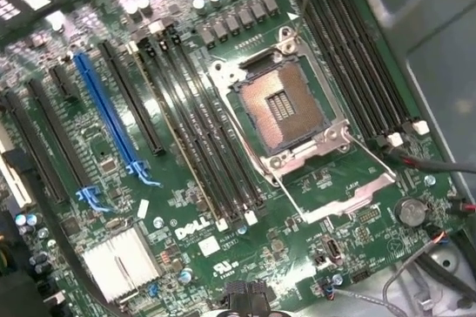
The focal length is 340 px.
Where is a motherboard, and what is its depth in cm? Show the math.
Location: (177, 138)
Endpoints: (22, 237), (391, 54)
Apparent size = sqrt((391 - 22)^2 + (237 - 54)^2) = 412 px
Physical size: about 31.1 cm
Depth = focal length * physical size / apparent size = 340 * 31.1 / 412 = 25.7 cm
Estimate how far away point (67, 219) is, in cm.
25.9
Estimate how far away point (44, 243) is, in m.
0.261
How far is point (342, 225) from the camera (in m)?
0.258
